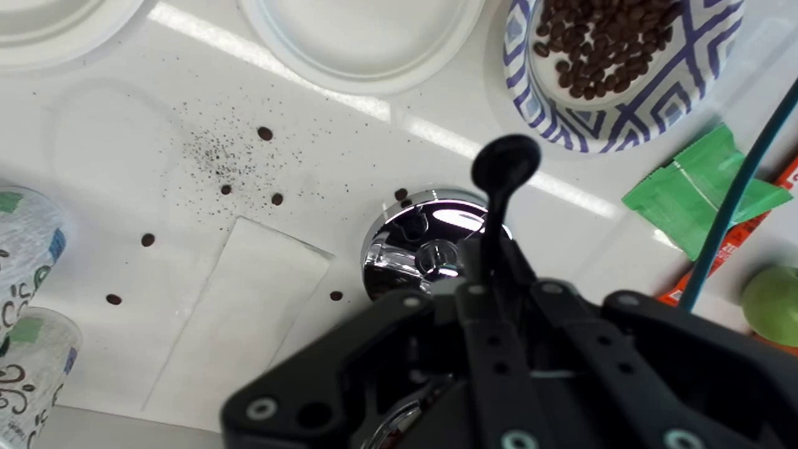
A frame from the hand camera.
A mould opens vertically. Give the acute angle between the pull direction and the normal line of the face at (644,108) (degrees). Around 67 deg
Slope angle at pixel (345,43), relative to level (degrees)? Around 4 deg
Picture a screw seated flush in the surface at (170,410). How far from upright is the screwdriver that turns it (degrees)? Around 0 deg
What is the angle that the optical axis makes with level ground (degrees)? Around 60 deg
